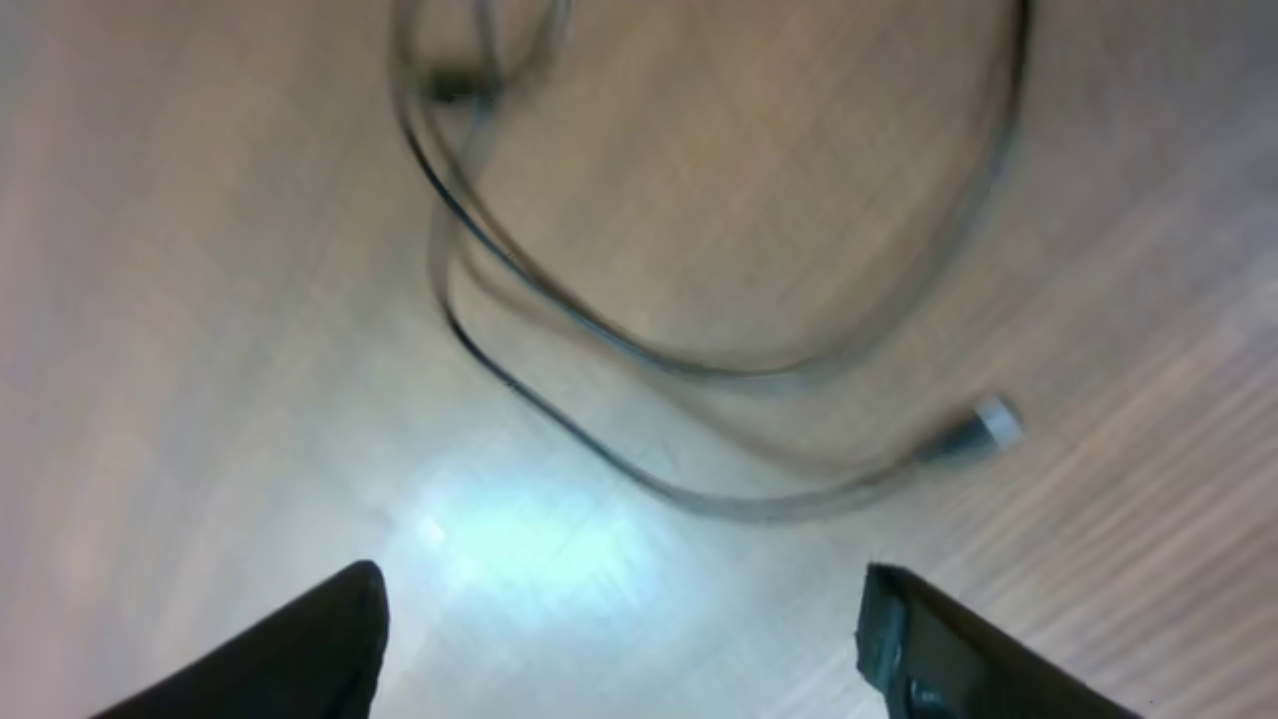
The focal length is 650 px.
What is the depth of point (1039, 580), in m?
0.190
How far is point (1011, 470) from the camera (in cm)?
18.9
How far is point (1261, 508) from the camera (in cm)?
16.6
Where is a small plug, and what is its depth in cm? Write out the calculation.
Position in the image: (983, 432)
Opposite edges: (941, 461), (1012, 410)
Size in pixels = sqrt((1012 - 941)^2 + (461 - 410)^2) = 87 px
True size: about 2.5 cm
Depth = focal length * true size / size in pixels = 650 * 2.5 / 87 = 18.7 cm
